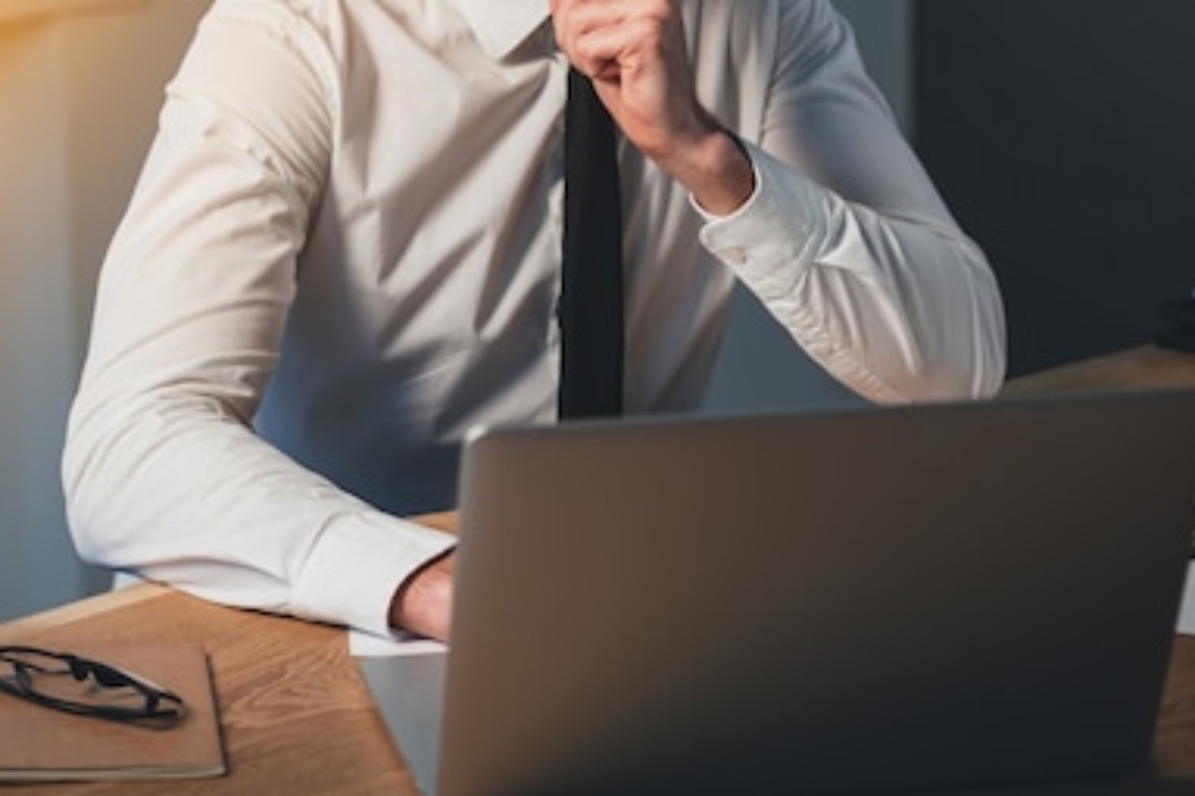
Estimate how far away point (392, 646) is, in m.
1.59
